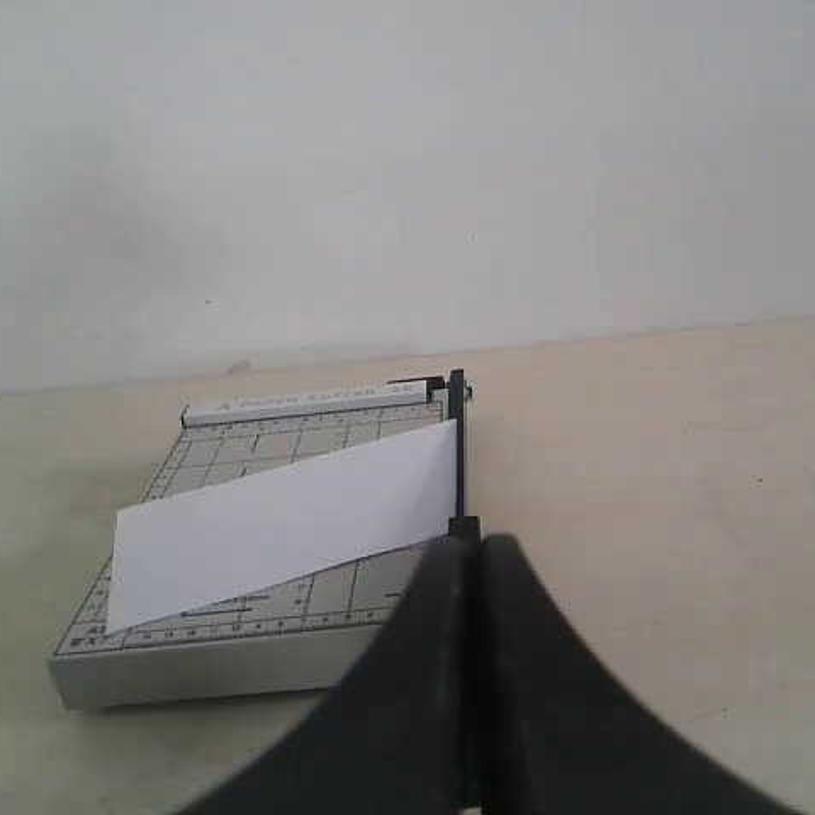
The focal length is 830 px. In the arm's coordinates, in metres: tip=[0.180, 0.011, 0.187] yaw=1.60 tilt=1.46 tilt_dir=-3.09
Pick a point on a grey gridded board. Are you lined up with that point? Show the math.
Grey gridded board: pixel (294, 635)
Where the gripper would land if lowered straight down: below the image
Gap right in the image ~ -0.095 m
Gap up in the image ~ 0.179 m
Image right, in the arm's axes = (cos(yaw), sin(yaw)) = (cos(1.60), sin(1.60)) = (-0.029, 1.000)
Image up, in the arm's axes = (-sin(yaw), cos(yaw)) = (-1.000, -0.029)
Move = gap right * image right + gap up * image up = -0.095 * (-0.029, 1.000) + 0.179 * (-1.000, -0.029) = (-0.176, -0.100) m
Goal = tip + move = (0.180, 0.011) + (-0.176, -0.100) = (0.004, -0.089) m
Length of the move = sqrt((-0.176)**2 + (-0.100)**2) = 0.202 m
Lined up (within 0.02 m)? 0.202 >= 0.02, so no
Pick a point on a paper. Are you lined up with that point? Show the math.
Paper: pixel (192, 550)
Where the gripper would land if lowered straight down: below the image
Gap right in the image ~ -0.160 m
Gap up in the image ~ 0.246 m
Image right, in the arm's axes = (cos(yaw), sin(yaw)) = (cos(1.60), sin(1.60)) = (-0.029, 1.000)
Image up, in the arm's axes = (-sin(yaw), cos(yaw)) = (-1.000, -0.029)
Move = gap right * image right + gap up * image up = -0.160 * (-0.029, 1.000) + 0.246 * (-1.000, -0.029) = (-0.241, -0.167) m
Goal = tip + move = (0.180, 0.011) + (-0.241, -0.167) = (-0.061, -0.156) m
Length of the move = sqrt((-0.241)**2 + (-0.167)**2) = 0.293 m
Lined up (within 0.02 m)? 0.293 >= 0.02, so no
